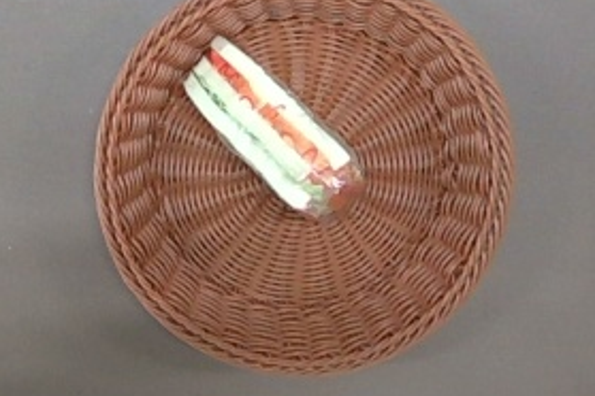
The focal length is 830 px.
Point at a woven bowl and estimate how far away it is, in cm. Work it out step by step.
Location: (276, 290)
Edges: (97, 168), (510, 168)
Size in pixels = 510 − 97 = 413 px
True size ≈ 29.0 cm
Depth = focal length × true size / size in pixels = 830 × 29.0 / 413 = 58.3 cm
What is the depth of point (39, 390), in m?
0.659
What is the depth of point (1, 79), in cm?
62.2
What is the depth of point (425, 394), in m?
0.662
